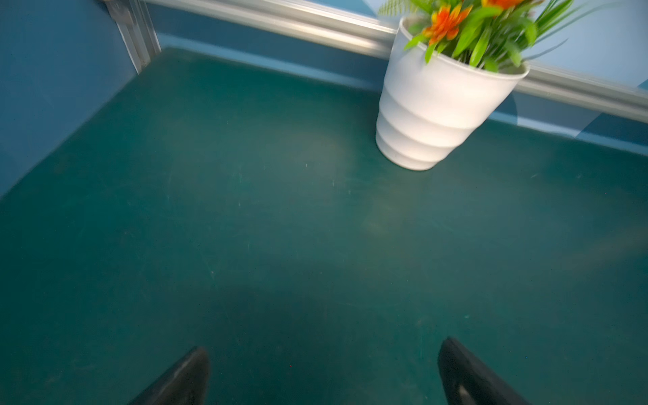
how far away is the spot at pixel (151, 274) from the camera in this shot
6.8 inches
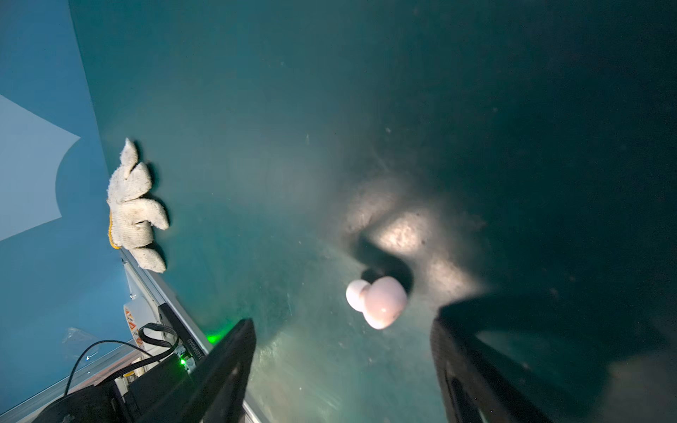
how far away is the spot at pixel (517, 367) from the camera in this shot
3.2 inches
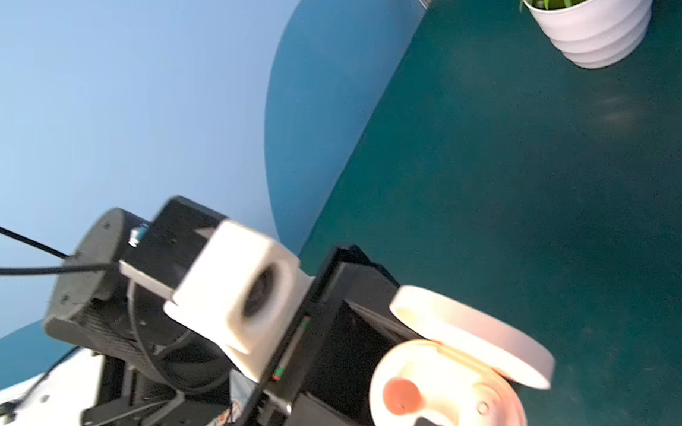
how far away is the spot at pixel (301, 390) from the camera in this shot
6.7 inches
